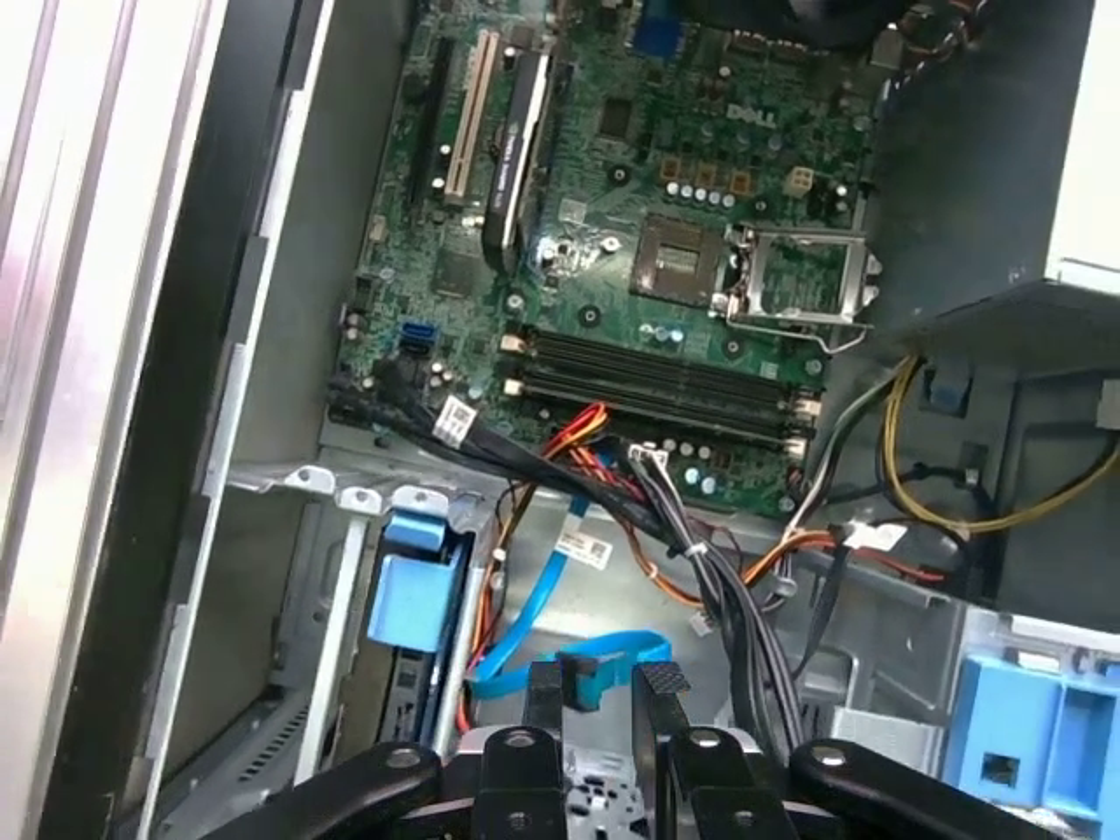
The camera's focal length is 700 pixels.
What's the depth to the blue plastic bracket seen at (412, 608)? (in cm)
20.9 cm.
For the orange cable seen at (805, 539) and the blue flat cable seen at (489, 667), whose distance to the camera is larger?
The orange cable.
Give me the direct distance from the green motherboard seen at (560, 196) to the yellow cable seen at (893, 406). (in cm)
19.6 cm.
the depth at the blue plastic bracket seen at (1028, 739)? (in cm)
19.9 cm.
